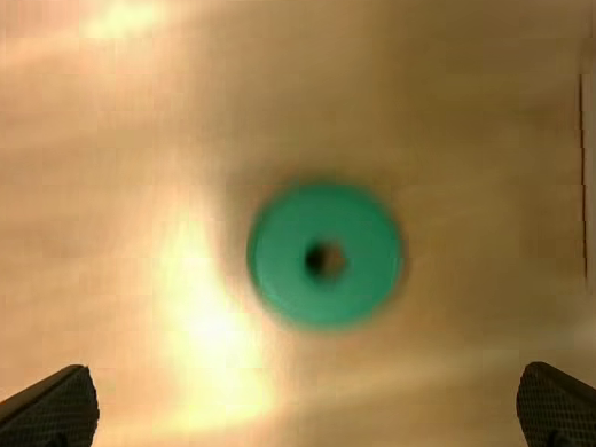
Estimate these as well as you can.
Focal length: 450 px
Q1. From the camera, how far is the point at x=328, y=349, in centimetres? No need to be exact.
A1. 19

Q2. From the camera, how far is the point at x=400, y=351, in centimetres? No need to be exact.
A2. 19

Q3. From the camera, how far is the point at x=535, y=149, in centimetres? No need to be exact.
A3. 17

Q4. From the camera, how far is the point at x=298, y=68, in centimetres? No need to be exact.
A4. 17

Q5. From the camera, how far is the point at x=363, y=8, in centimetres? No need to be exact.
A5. 17

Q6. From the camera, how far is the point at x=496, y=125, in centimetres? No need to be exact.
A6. 17

